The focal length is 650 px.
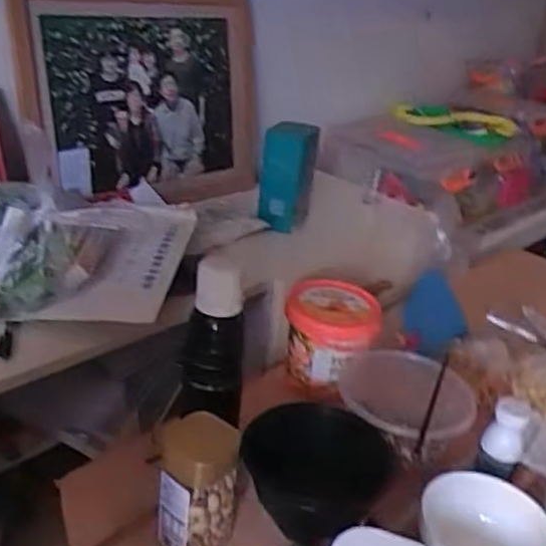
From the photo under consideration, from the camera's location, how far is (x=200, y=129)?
1.22 m

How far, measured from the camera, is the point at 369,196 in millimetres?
1411

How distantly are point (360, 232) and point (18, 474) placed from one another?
0.69 meters

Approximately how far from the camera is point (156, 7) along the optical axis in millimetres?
1116

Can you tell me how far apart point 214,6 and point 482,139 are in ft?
2.39

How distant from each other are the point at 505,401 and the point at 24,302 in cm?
59.6

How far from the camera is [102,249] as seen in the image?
2.796 ft

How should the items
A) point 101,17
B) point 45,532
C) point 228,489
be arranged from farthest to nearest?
point 101,17 → point 45,532 → point 228,489

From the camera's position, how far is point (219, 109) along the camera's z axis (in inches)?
49.60

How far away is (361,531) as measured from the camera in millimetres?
559

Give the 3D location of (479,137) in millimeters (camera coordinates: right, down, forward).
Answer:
(493, -325, 1561)

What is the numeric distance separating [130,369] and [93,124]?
42.7 centimetres

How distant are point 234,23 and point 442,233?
0.55 m

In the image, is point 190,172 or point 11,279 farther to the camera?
point 190,172

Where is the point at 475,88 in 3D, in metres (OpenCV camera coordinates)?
(0.606, -0.552, 1.955)

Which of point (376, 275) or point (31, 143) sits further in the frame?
point (376, 275)

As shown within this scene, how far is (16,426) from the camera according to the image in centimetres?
85.6

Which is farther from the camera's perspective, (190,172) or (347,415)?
(190,172)

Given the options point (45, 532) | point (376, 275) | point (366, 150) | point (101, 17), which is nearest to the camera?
point (45, 532)

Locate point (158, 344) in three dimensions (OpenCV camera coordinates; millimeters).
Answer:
(-161, 101, 914)

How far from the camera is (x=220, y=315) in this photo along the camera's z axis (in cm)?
69.8

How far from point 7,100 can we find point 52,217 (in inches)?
15.60

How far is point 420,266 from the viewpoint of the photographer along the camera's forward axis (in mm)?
1175
